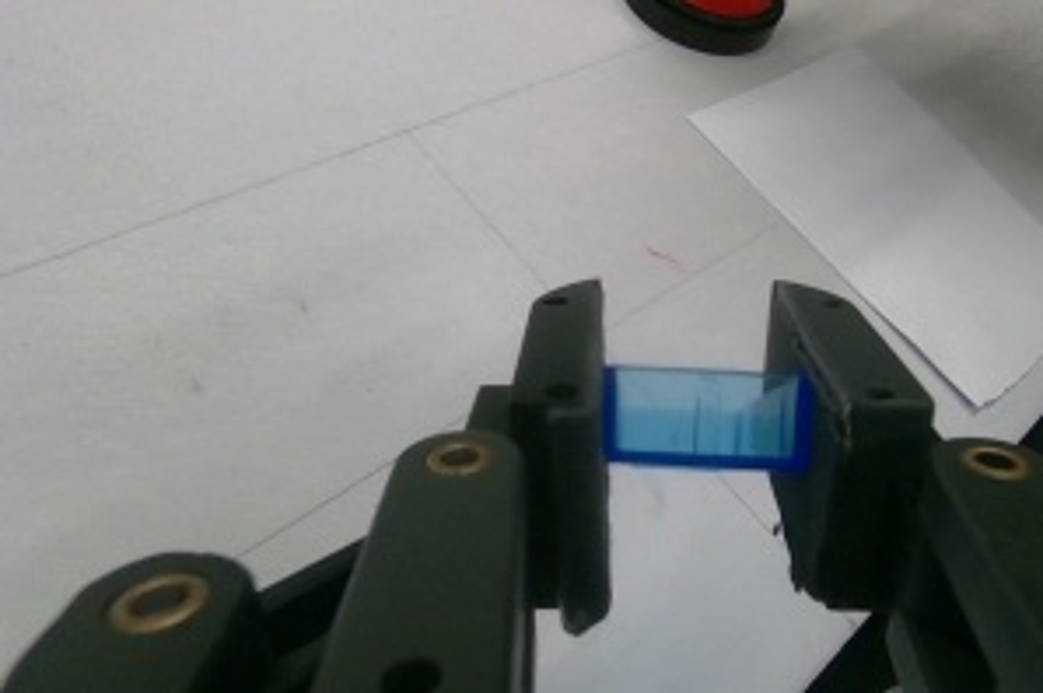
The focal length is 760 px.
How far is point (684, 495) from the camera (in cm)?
20.5
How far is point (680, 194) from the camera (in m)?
0.259
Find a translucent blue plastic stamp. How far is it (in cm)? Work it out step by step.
Position in the image: (691, 418)
Endpoints: (706, 467), (711, 373)
Apparent span = sqrt((711 - 706)**2 + (467 - 373)**2) = 94 px
Physical span ~ 1.3 cm
Distance = focal length * physical span / apparent span = 760 * 1.3 / 94 = 10.5 cm
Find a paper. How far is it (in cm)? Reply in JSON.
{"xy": [862, 169], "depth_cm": 29.2}
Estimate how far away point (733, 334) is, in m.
0.236
